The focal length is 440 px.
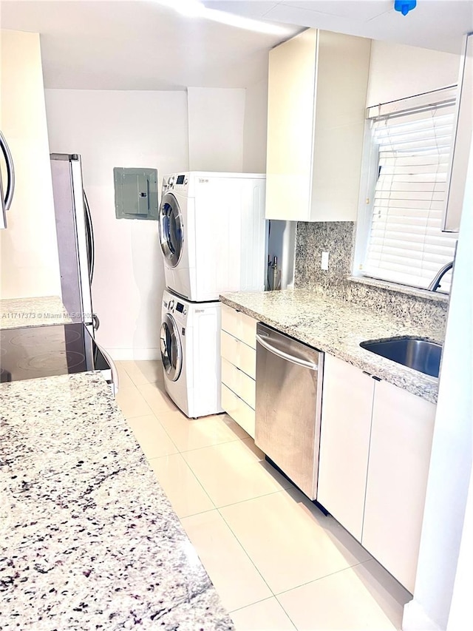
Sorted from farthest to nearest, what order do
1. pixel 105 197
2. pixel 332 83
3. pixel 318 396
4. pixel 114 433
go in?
pixel 105 197
pixel 332 83
pixel 318 396
pixel 114 433

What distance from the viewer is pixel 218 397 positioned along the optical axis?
126 inches

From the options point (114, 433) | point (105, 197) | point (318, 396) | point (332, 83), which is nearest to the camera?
point (114, 433)

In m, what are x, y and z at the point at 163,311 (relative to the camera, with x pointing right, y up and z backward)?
(-0.56, 0.03, -3.35)

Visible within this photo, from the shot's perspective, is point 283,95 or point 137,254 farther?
point 137,254

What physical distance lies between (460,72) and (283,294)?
1704mm

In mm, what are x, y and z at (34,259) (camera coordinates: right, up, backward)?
(-1223, 340, -2648)

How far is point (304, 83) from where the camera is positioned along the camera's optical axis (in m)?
2.42

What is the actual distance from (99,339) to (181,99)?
7.74 feet

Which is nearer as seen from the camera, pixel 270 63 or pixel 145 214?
pixel 270 63

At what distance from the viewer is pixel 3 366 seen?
157 cm

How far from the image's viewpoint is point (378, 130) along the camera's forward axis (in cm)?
249

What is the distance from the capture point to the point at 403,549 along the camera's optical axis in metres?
1.62

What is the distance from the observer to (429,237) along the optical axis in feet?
7.41

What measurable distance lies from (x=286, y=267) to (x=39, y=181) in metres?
1.73

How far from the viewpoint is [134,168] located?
4.04 m

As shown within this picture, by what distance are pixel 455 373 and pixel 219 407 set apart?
2149mm

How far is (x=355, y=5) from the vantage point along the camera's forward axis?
1.37 m

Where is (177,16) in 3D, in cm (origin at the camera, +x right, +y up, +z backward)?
(-30, 150, -220)

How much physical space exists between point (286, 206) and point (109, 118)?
217 centimetres

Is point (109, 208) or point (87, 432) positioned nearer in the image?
point (87, 432)

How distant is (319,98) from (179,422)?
2264mm

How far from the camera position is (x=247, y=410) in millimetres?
2736
